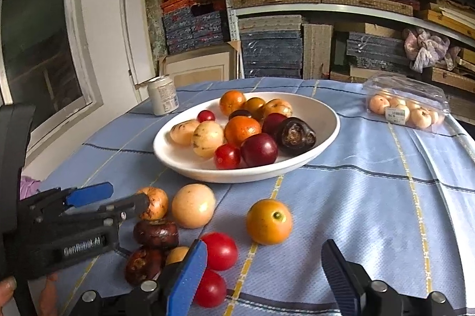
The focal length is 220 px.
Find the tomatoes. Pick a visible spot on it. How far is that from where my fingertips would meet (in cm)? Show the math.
Where the fingertips would meet: at (265, 249), depth ≈ 12.9 cm
Tomatoes: at (218, 251), depth ≈ 15.2 cm
Ahead = object depth - fingertip depth = 15.2 - 12.9 = 2.3 cm
Right of the fingertips ≈ -3.4 cm
Down from the fingertips ≈ 0.9 cm
Straight-line distance = sqrt(ahead^2 + right^2 + down^2) = sqrt(2.3^2 + (-3.4)^2 + 0.9^2) = 4.2 cm
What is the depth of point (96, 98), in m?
1.021
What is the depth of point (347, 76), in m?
1.088
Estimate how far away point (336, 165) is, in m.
0.249
